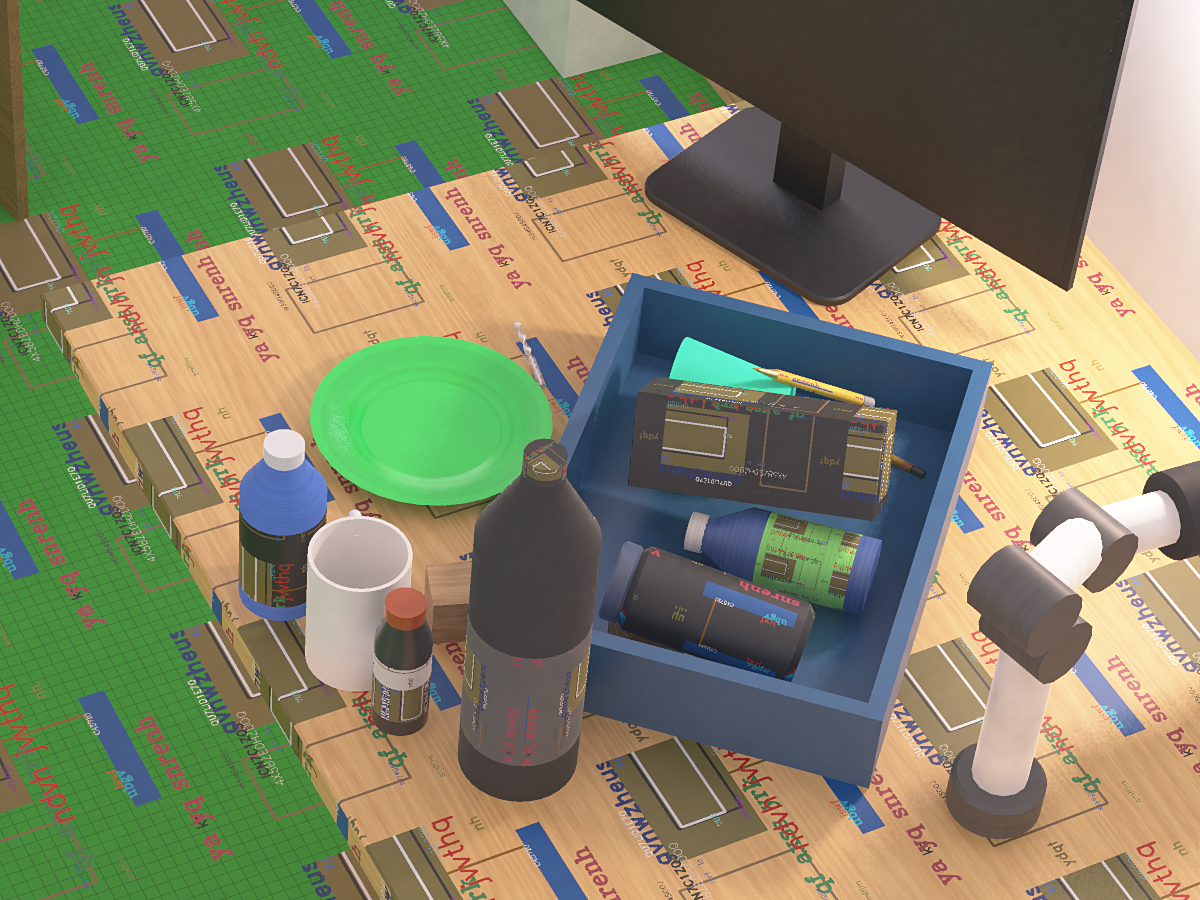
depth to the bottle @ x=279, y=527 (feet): 8
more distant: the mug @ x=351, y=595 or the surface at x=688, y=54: surface at x=688, y=54
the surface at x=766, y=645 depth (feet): 8
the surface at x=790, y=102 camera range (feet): 10
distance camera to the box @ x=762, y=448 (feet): 9
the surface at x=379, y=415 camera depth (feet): 9
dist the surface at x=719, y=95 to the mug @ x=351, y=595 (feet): 6
